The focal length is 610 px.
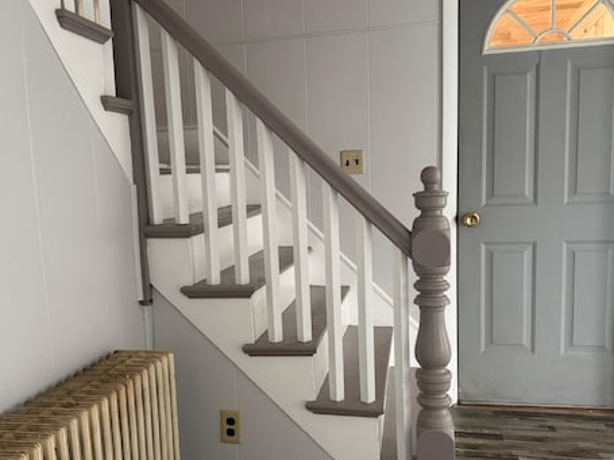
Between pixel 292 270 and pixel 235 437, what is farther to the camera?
pixel 292 270

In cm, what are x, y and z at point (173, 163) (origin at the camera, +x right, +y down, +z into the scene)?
(-48, -24, 220)

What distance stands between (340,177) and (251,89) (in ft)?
1.42

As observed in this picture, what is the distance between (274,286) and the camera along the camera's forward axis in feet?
6.94

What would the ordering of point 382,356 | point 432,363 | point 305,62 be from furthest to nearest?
1. point 305,62
2. point 382,356
3. point 432,363

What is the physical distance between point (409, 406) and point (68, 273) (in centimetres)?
143

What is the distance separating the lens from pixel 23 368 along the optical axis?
5.16ft

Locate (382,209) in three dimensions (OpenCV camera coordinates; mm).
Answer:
(250, -66, 2052)

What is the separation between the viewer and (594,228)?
299cm

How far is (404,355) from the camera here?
208cm

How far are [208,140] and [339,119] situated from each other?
3.47 ft

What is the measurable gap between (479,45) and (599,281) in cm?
127

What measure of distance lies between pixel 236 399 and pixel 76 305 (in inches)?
27.7

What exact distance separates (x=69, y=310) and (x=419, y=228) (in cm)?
112

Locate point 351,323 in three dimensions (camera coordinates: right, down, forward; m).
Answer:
(0.23, 0.47, 3.11)

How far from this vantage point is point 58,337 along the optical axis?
1727 mm

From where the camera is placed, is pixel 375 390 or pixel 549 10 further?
pixel 549 10

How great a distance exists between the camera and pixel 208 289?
84.7 inches

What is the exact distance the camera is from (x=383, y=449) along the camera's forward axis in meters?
2.21

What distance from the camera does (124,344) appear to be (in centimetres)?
208

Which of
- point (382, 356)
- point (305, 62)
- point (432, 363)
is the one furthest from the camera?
point (305, 62)

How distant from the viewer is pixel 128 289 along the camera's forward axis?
2.13 meters
